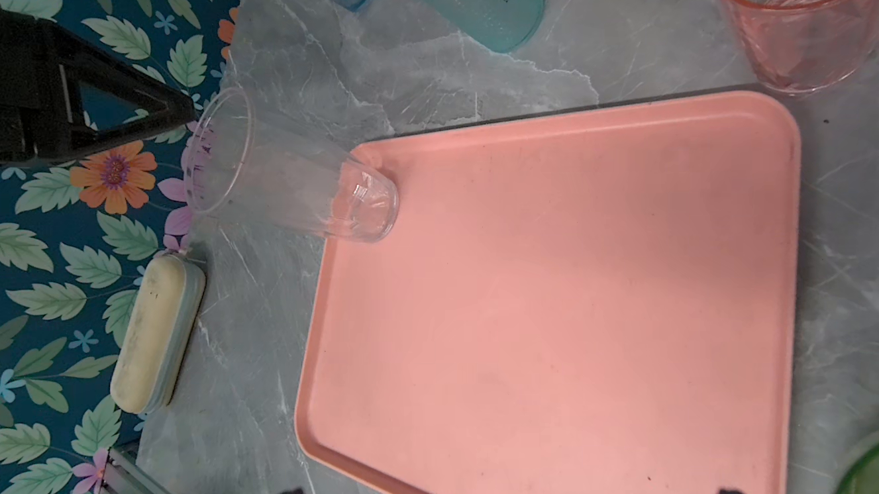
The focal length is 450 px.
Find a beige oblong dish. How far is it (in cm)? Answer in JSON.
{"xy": [154, 337], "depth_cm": 53.1}
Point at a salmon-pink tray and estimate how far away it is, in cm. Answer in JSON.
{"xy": [564, 324], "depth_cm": 29.6}
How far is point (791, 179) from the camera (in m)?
0.239
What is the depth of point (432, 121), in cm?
39.9
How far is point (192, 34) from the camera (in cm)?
66.4
